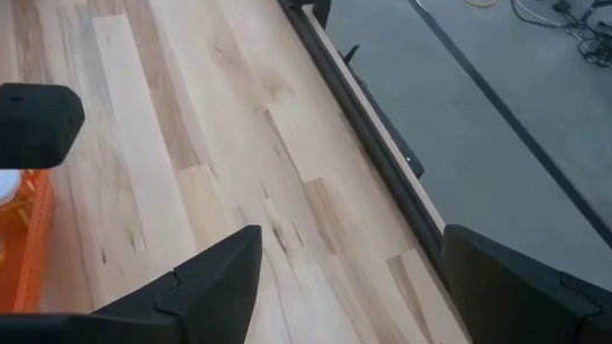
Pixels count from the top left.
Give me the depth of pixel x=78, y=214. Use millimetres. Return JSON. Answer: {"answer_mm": 367}
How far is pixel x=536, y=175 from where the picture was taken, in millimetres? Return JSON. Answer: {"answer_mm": 1720}
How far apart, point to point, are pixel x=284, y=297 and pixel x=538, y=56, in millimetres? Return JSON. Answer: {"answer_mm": 2514}
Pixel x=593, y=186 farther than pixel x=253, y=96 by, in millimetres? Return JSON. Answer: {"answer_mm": 1255}
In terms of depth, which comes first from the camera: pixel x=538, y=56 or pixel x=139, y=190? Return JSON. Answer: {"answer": "pixel x=139, y=190"}
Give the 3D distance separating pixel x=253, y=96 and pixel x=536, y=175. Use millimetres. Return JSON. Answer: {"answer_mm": 1695}
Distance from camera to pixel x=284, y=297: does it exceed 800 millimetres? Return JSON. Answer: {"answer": false}
